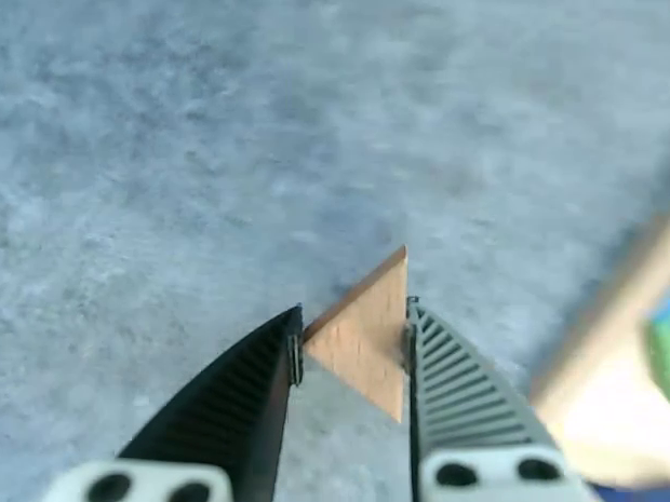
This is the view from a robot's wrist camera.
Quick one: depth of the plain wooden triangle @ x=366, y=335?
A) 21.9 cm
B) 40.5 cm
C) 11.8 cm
C
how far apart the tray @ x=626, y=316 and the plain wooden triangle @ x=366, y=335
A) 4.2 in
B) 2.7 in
B
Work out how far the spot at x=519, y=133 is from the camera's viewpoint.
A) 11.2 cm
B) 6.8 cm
A
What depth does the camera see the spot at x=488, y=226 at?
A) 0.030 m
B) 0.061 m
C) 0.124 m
C
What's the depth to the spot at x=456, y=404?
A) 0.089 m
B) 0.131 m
A
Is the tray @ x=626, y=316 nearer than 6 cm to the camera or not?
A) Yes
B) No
B
